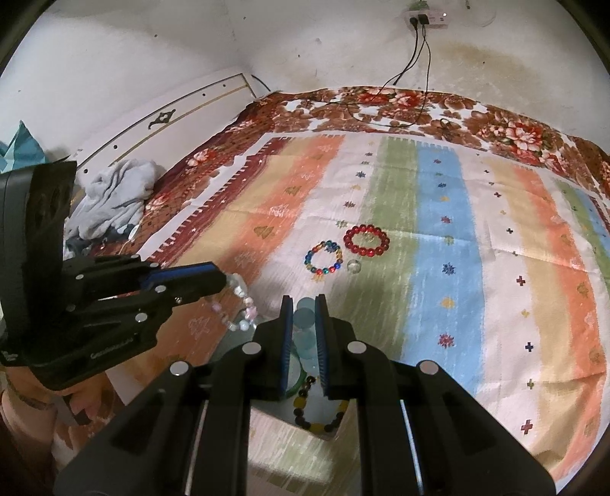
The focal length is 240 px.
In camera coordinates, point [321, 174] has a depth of 53.7 cm.
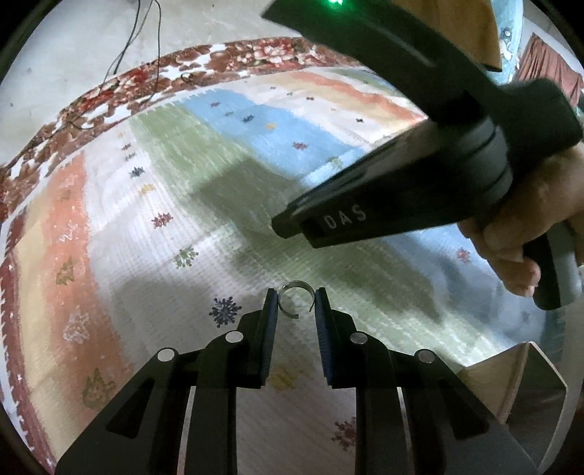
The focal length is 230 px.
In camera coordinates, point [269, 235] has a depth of 18.6 cm.
